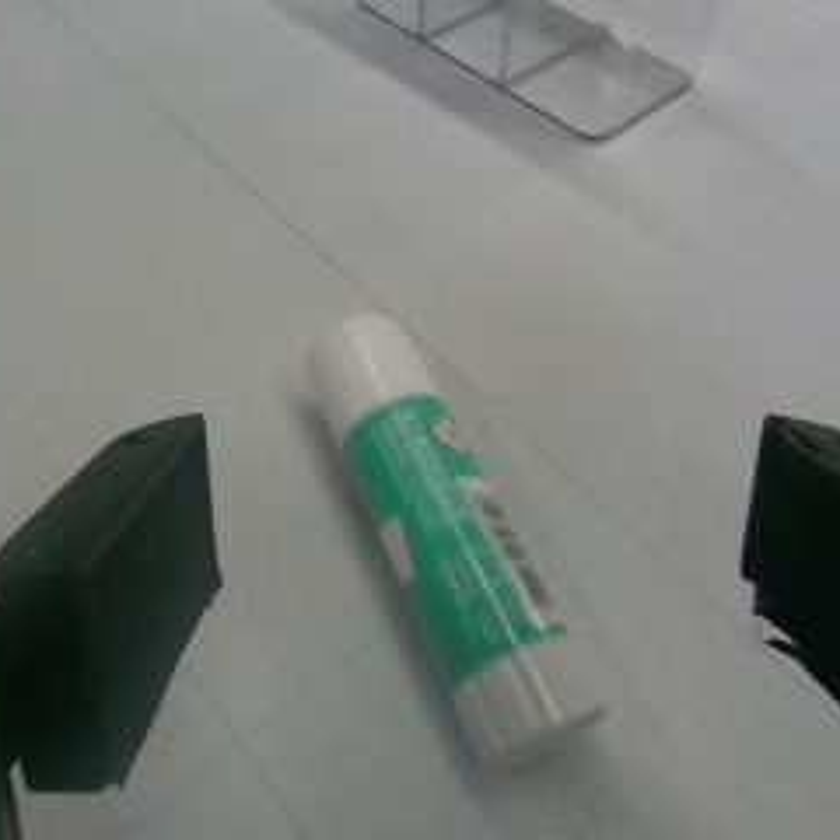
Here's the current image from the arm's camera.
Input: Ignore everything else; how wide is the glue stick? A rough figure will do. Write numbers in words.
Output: twenty-four millimetres
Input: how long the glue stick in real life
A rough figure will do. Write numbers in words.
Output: ninety-six millimetres
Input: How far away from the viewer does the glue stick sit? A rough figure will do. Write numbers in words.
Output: one hundred forty-four millimetres
